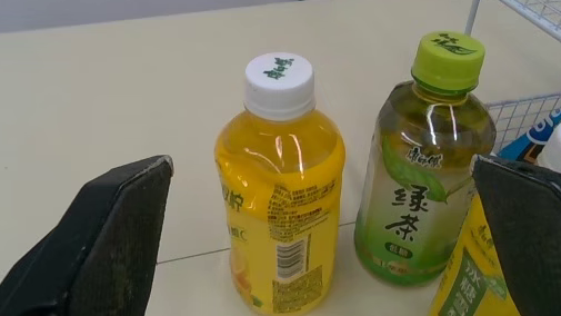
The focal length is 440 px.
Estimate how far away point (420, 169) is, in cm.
21.2
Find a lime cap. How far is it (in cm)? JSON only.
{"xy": [451, 57], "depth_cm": 19.2}
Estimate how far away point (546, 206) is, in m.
0.075
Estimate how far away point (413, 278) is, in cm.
26.5
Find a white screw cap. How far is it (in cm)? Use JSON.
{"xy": [278, 77], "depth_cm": 18.1}
